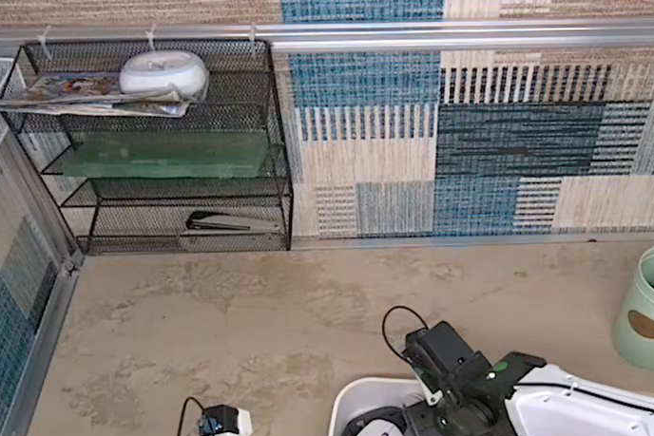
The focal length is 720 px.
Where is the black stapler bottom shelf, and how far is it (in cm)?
(224, 221), 110.5 cm
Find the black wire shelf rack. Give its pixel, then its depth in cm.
(121, 193), 117.1 cm
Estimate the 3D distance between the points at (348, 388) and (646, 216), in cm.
63.1
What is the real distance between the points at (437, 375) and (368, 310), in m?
0.400
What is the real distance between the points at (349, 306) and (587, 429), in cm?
59.9
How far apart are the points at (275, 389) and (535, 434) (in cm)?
49.5
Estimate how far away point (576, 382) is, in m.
0.640
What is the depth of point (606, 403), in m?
0.600
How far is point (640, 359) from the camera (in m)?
1.058
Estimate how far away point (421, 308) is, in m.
1.152
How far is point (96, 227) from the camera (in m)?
1.144
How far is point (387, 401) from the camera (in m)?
0.993
